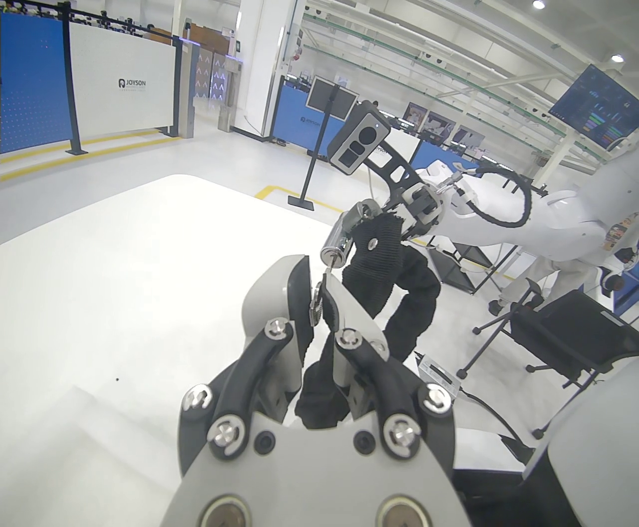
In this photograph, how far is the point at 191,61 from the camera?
2.689 m

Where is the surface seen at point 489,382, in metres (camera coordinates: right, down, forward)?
(1.128, 0.698, 1.491)

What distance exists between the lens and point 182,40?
8.315ft

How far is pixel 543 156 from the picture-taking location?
4.399 metres

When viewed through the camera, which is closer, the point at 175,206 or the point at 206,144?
the point at 175,206

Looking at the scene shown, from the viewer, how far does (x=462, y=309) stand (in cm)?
194.2

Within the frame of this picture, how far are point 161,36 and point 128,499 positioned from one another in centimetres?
411.1

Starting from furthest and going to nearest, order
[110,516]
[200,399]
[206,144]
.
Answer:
[206,144], [110,516], [200,399]

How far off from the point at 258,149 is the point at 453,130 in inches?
153.89

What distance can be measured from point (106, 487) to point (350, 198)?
11.711 ft

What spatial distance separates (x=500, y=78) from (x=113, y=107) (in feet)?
19.839

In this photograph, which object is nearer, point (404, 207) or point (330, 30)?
point (404, 207)

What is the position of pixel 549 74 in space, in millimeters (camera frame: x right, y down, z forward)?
(3893, -3327, 3456)

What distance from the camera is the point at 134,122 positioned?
253.1 cm

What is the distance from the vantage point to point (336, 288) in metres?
0.119

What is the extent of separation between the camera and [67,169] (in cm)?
184.3

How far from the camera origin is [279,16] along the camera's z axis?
10.038ft

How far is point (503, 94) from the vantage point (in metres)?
4.152

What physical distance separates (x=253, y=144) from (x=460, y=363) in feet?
13.621

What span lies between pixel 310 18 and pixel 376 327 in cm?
622.7

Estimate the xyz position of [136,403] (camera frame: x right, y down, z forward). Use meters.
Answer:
(-0.161, 0.116, 0.204)

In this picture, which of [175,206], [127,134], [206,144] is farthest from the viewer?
[206,144]

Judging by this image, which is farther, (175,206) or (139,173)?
(139,173)
